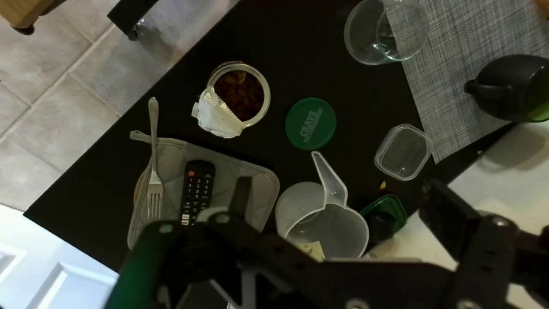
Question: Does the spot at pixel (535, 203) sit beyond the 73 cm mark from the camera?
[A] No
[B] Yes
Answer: A

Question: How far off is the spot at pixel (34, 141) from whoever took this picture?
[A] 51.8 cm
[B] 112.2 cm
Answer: B

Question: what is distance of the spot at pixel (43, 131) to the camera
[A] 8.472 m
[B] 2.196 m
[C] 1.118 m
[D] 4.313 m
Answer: C

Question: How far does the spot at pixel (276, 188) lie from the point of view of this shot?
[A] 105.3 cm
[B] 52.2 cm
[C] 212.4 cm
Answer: B

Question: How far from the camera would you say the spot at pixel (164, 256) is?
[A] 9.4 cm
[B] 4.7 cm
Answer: A

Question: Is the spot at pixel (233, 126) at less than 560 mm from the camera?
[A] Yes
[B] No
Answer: A

